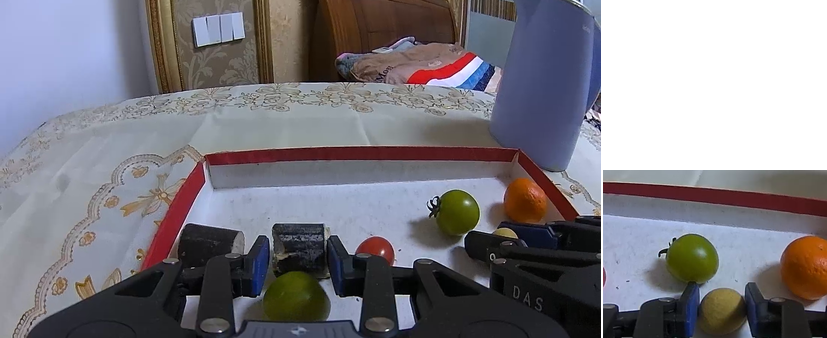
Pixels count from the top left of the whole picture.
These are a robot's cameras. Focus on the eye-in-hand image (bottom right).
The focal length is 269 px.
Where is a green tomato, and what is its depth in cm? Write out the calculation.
Position in the image: (692, 257)
Opposite edges: (672, 239), (710, 279)
Size in pixels = √((710 − 672)² + (279 − 239)²) = 55 px
Physical size ≈ 3.7 cm
Depth = focal length × physical size ÷ size in pixels = 269 × 3.7 ÷ 55 = 18.1 cm
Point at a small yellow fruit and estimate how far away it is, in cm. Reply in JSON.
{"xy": [722, 311], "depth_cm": 12.5}
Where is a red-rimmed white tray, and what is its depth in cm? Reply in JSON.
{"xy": [694, 196], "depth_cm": 23.2}
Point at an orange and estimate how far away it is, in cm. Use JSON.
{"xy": [811, 266], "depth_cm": 15.8}
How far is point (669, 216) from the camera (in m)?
0.244
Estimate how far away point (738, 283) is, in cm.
18.6
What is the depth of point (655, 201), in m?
0.239
